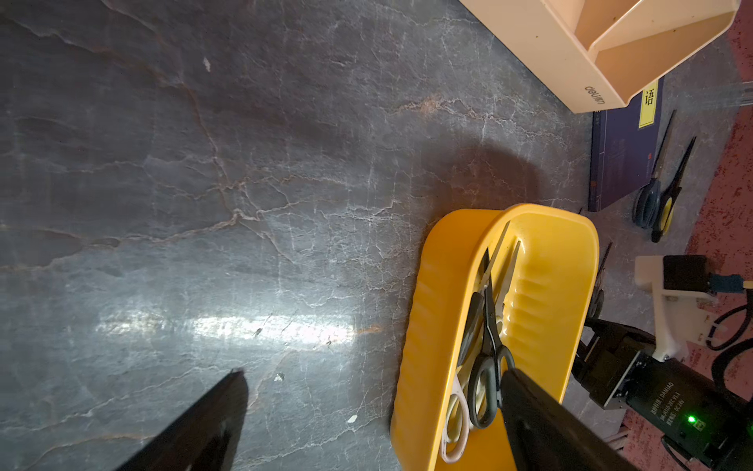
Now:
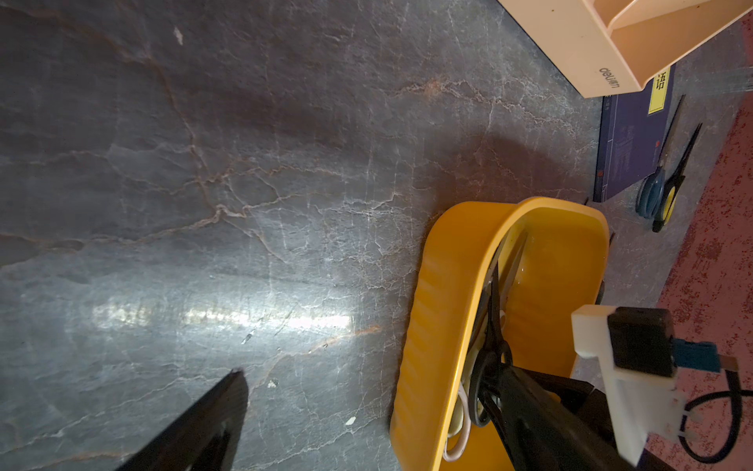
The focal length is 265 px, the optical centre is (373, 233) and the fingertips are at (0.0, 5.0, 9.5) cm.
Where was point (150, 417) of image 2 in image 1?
[168, 403]
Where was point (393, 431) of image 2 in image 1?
[394, 431]
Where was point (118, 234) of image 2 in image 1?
[149, 233]
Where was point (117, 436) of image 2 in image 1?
[138, 419]
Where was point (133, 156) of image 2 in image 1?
[164, 166]
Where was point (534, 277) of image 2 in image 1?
[529, 285]
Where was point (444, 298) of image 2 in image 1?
[440, 299]
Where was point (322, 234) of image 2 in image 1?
[327, 238]
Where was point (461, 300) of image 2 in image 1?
[454, 301]
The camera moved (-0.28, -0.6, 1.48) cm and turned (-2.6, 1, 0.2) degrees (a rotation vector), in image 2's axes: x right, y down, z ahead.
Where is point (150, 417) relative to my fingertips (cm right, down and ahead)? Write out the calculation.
In image 1: (168, 403)
Lens distortion: small
With the camera's turn undone = (168, 403) rotated by (2.6, -1, -0.2) degrees = (167, 389)
Disparity in y = 389 - 417 = -28 px
Pixels from centre = 389 - 233 = 156 px
Depth = (focal length · move down - pixels from centre · move ahead) / disparity = (265 · (-0.6) - 156 · 1.48) / (-28) = (-159 - 230.88) / (-28) = -389.88 / (-28) = 13.9 cm
Right of the camera ≈ -11.8 cm
Down from the camera ≈ 9.1 cm
From the fingertips = (right, down, depth) - fingertips = (-11.8, 9.1, 13.9) - (0.0, 5.0, 9.5) = (-11.8, 4.1, 4.4) cm
If I closed now, would that point be between the fingertips? no
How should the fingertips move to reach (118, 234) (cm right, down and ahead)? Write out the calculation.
In image 1: (149, 233)
Lens distortion: small
With the camera's turn undone = (149, 233) rotated by (2.6, -1, -0.2) degrees = (141, 222)
Disparity in x = 141 - 118 = 23 px
Pixels from centre = 141 - 373 = -232 px
Depth = (focal length · move right - pixels from centre · move ahead) / disparity = (265 · (-0.28) - (-232) · 1.48) / 23 = (-74.2 - (-343.36)) / 23 = 269.16 / 23 = 11.7 cm
Right of the camera = (x - centre x) · depth / focal length = (118 - 373) · 11.7 / 265 = -11.3 cm
Down from the camera = (y - centre y) · depth / focal length = (234 - 233) · 11.7 / 265 = 0.0 cm
From the fingertips = (right, down, depth) - fingertips = (-11.3, 0.0, 11.7) - (0.0, 5.0, 9.5) = (-11.3, -5.0, 2.2) cm
If I closed now, would that point be between the fingertips? no
